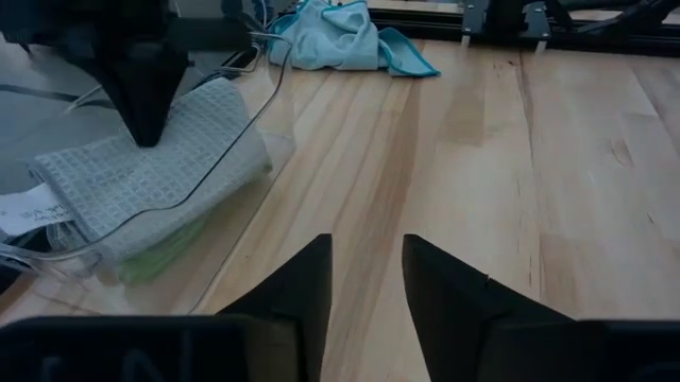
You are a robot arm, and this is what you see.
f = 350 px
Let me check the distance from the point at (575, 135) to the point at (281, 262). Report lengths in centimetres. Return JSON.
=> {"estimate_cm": 33.5}
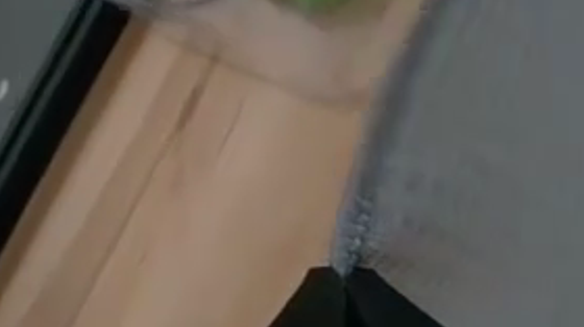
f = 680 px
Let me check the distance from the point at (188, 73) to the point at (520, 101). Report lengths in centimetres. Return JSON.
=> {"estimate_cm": 15.7}
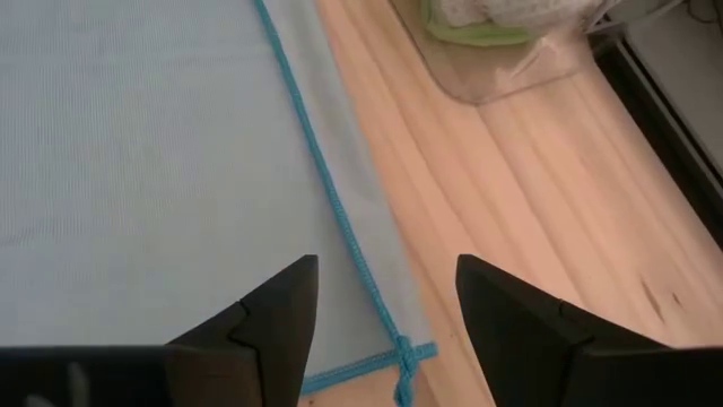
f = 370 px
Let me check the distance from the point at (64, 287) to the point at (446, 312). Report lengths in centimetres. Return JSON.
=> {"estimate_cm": 19.3}
